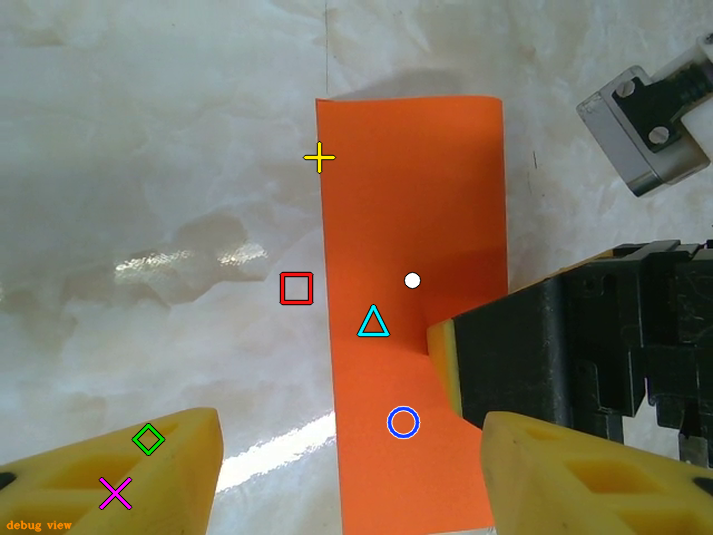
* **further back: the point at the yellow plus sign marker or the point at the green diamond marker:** point at the yellow plus sign marker
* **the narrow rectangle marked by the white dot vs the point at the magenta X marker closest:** point at the magenta X marker
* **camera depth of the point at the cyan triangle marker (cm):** 19
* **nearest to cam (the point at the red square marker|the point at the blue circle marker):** point at the red square marker
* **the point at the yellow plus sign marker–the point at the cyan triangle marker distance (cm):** 7
